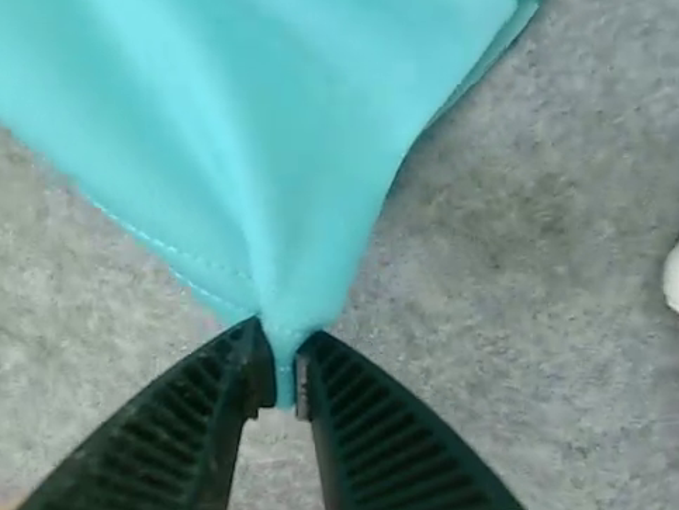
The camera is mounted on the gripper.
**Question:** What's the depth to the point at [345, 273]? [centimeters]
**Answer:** Around 14.1 centimeters

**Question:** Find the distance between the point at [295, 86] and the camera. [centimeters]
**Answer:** Around 13.3 centimeters

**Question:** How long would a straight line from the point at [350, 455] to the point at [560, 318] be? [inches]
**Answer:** Around 3.9 inches

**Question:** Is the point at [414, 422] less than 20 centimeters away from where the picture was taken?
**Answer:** Yes

